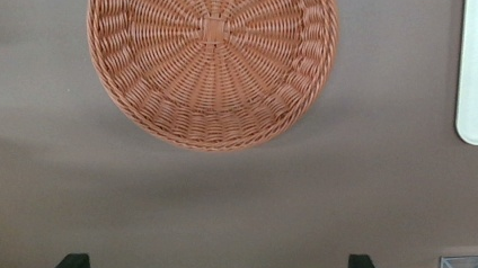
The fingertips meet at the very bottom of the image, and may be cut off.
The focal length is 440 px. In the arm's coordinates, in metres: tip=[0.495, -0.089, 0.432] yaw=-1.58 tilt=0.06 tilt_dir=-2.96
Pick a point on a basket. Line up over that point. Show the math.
Basket: at (213, 11)
Spot straight below the gripper: (240, 88)
Gap right in the picture: about -0.032 m
Gap up in the picture: about 0.098 m
Picture right, in the arm's axes = (cos(yaw), sin(yaw)) = (cos(-1.58), sin(-1.58)) = (-0.009, -1.000)
Picture up, in the arm's axes = (-sin(yaw), cos(yaw)) = (1.000, -0.009)
Move = gap right * picture right + gap up * picture up = -0.032 * (-0.009, -1.000) + 0.098 * (1.000, -0.009) = (0.098, 0.031) m
Target = tip + move = (0.495, -0.089) + (0.098, 0.031) = (0.593, -0.058) m
Distance to move = sqrt(0.098^2 + 0.031^2) = 0.103 m
Lined up before the move (within 0.02 m)? 0.103 >= 0.02, so no
